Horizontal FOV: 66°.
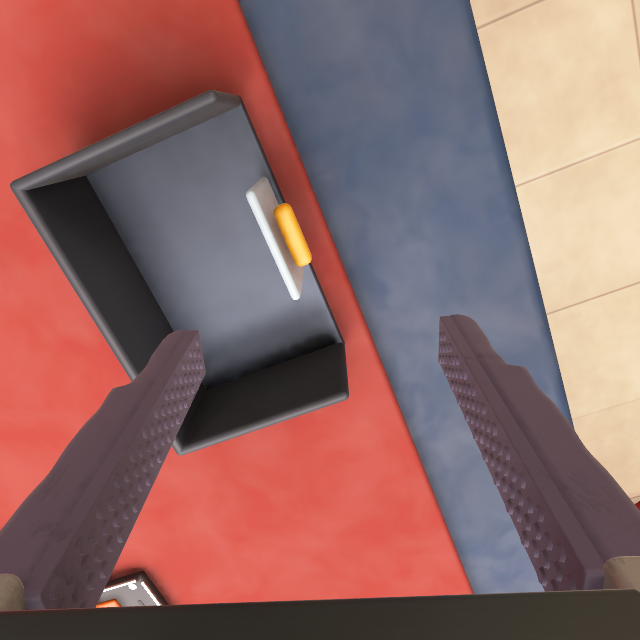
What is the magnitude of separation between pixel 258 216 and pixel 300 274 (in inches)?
1.68

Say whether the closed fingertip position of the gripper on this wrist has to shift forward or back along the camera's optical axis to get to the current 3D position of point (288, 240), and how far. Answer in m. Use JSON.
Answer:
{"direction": "forward", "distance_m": 0.041}

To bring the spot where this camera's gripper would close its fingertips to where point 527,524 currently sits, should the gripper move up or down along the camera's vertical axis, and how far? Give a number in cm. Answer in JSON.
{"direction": "down", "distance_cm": 3.0}

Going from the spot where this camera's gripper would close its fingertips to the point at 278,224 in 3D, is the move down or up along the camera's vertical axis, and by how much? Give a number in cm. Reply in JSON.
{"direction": "up", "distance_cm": 4.9}

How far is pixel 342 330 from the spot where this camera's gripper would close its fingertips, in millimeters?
110

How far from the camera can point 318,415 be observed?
0.299 m

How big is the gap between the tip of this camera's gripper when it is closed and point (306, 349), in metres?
0.110

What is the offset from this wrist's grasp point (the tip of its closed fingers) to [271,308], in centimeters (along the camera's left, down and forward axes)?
(2.6, -1.5, 10.0)

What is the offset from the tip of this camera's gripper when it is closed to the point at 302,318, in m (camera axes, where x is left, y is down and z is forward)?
(0.010, -0.009, 0.102)

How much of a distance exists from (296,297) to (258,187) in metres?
0.049

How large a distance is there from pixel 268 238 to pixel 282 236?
0.069ft

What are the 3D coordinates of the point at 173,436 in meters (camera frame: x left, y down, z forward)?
(0.041, 0.032, 0.136)

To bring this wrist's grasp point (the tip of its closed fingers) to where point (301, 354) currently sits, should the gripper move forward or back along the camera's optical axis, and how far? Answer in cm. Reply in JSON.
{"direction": "forward", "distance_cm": 11.0}

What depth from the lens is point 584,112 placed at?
36.86 inches

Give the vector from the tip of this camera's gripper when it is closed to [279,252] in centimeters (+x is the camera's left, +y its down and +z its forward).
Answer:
(1.7, -3.7, 3.6)

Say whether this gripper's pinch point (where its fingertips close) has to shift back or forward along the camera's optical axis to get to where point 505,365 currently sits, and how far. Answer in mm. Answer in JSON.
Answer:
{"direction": "back", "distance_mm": 41}

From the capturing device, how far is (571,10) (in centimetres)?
87.2

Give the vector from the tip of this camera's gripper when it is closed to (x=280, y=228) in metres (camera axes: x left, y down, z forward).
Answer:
(0.017, -0.047, 0.040)

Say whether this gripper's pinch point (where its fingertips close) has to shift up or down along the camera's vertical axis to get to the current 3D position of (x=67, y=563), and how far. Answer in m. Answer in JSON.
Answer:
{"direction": "down", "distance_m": 0.032}

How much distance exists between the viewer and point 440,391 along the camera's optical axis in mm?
301
